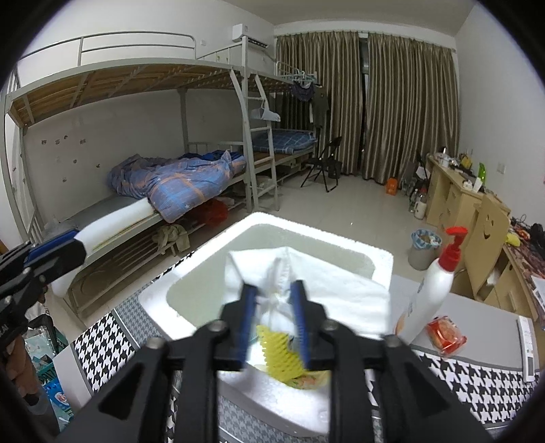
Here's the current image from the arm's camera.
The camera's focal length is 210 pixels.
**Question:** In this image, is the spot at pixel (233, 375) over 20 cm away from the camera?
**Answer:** no

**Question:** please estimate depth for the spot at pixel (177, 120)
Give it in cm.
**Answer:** 204.4

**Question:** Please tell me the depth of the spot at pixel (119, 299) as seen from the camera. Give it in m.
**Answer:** 1.129

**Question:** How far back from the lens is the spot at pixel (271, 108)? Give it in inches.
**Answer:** 131.5

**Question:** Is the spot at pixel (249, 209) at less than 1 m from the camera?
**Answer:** no

